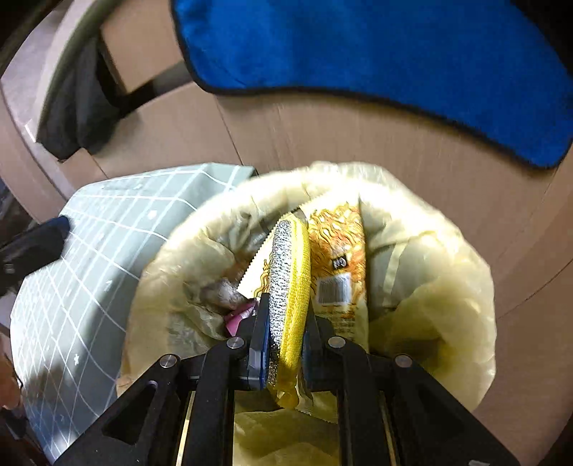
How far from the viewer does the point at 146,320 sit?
4.76 inches

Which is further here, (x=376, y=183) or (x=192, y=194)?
(x=192, y=194)

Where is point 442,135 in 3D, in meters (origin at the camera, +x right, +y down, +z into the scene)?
(0.130, -0.089, 0.131)

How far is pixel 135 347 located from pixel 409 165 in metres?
0.26

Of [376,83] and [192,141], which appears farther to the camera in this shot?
[192,141]

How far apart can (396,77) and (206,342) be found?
0.786 feet

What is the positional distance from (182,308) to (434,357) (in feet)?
0.55

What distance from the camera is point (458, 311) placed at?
8.7 centimetres

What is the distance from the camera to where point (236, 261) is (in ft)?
0.60

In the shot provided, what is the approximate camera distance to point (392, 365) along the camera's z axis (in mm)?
65

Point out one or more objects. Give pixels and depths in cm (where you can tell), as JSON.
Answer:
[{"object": "grey-green grid cloth", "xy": [90, 251]}, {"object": "orange noodle wrapper", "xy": [337, 258], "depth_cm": 13.2}, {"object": "blue towel", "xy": [358, 47]}, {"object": "pale yellow bag", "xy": [444, 287], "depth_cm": 10.0}]

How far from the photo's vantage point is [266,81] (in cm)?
14.5

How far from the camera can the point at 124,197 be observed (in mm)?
280

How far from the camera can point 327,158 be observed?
20.1cm

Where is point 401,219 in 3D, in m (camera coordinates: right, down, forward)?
(0.077, -0.015, 0.131)

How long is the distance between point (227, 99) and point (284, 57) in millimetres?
77

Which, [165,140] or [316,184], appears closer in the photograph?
[316,184]

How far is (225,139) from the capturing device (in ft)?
0.73
